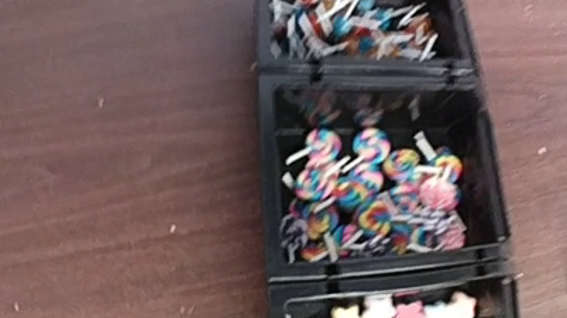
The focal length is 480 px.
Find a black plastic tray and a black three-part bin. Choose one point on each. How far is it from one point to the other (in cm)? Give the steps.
Black plastic tray: pixel (453, 114), depth ≈ 34.5 cm
Black three-part bin: pixel (432, 96), depth ≈ 31.4 cm
Gap across the image ≈ 2.6 cm
Depth gap = 34.5 - 31.4 = 3.1 cm
Total distance = √(gap across the image² + depth gap²) = √(2.6² + 3.1²) = 4.0 cm
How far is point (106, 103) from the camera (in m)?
0.33
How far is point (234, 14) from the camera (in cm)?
37.6
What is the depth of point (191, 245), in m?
0.31
